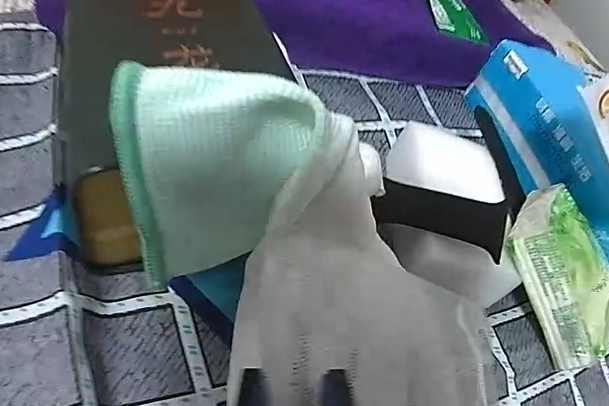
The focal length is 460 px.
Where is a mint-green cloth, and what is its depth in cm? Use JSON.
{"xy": [202, 166], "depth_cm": 11.1}
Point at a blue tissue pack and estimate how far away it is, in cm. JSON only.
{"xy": [547, 121], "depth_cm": 22.2}
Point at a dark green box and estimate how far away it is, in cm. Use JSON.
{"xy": [157, 46], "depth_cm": 13.4}
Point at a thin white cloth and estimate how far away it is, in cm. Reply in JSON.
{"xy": [360, 346], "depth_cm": 13.6}
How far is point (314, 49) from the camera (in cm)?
23.4
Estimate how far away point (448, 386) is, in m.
0.144
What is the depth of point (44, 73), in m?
0.185
